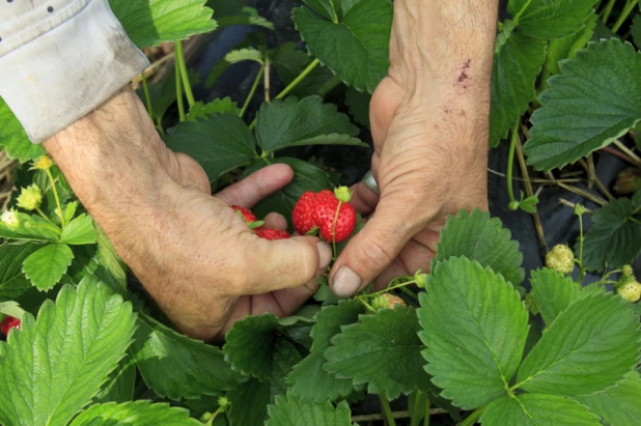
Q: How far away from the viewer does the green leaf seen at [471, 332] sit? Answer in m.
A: 0.417 m.
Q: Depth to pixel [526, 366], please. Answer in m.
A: 0.414 m.
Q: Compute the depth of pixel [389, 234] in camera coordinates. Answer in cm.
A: 48.7 cm.
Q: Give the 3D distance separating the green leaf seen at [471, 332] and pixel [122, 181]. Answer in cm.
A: 19.4 cm.
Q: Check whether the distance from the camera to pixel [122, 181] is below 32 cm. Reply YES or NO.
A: NO.
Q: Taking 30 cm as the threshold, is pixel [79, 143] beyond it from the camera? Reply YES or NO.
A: YES.
